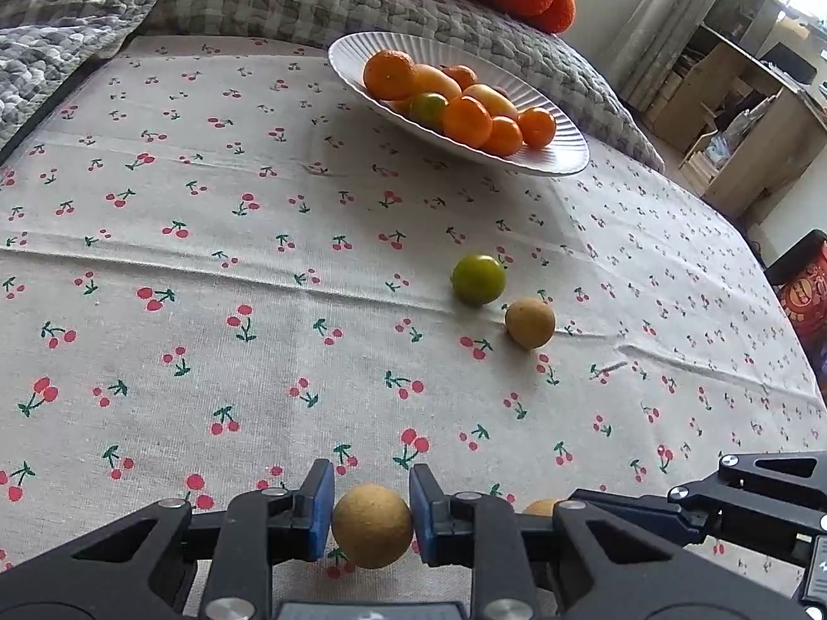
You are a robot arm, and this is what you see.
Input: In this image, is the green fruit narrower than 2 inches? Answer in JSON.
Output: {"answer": true}
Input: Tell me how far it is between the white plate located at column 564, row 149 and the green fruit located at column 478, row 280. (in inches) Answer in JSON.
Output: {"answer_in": 7.2}
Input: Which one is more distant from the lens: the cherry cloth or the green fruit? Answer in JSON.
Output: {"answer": "green fruit"}
